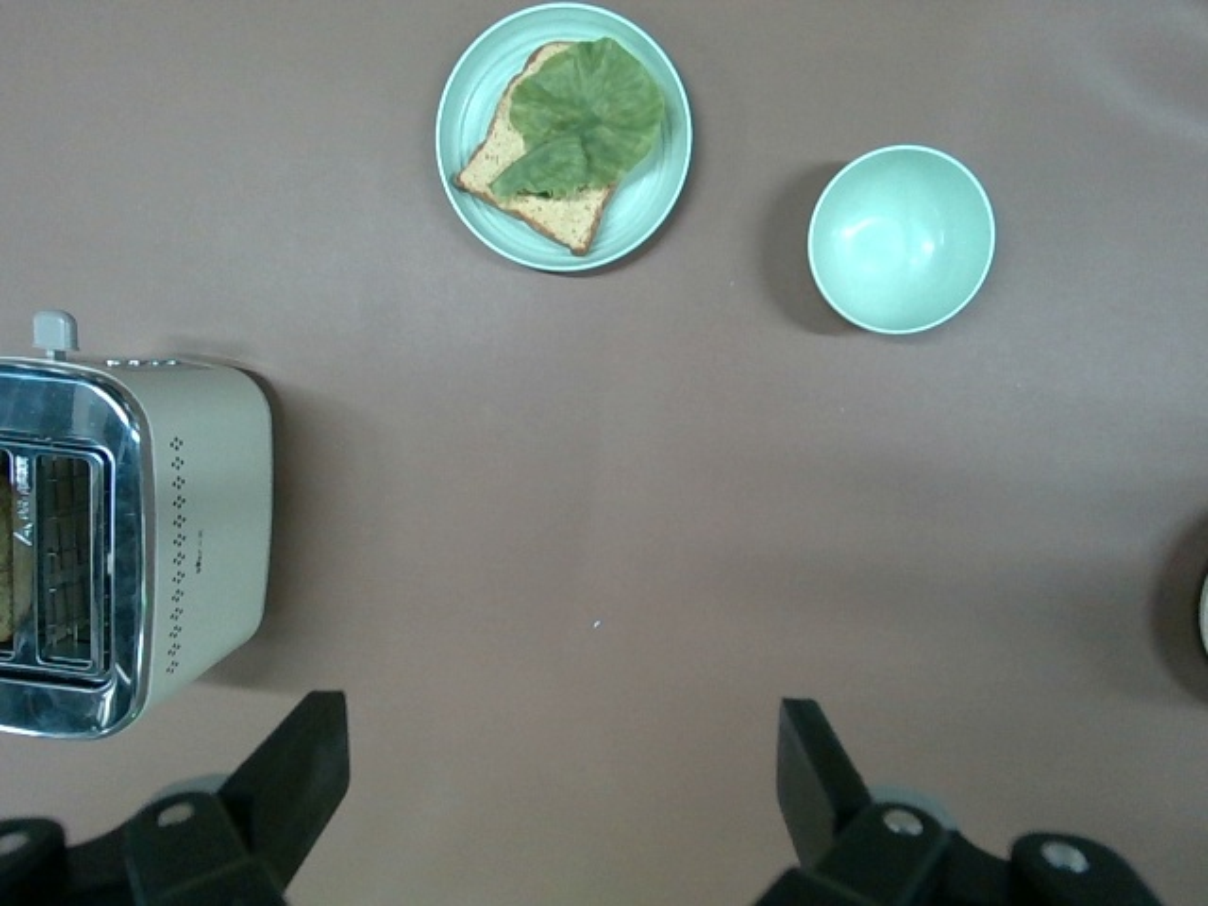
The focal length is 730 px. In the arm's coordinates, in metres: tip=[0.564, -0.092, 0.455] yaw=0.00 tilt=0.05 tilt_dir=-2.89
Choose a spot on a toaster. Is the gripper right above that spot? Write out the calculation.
Toaster: pixel (127, 544)
Spot straight below the gripper: (622, 480)
Gap right in the picture: about -0.311 m
Gap up in the picture: about -0.015 m
Picture right, in the arm's axes = (cos(yaw), sin(yaw)) = (cos(0.00), sin(0.00)) = (1.000, 0.000)
Picture up, in the arm's axes = (-sin(yaw), cos(yaw)) = (0.000, 1.000)
Move = gap right * picture right + gap up * picture up = -0.311 * (1.000, 0.000) + (-0.015) * (0.000, 1.000) = (-0.311, -0.015) m
Goal = tip + move = (0.564, -0.092) + (-0.311, -0.015) = (0.253, -0.107) m
Length of the move = sqrt((-0.311)^2 + (-0.015)^2) = 0.311 m
Lined up (within 0.02 m)? 0.311 >= 0.02, so no
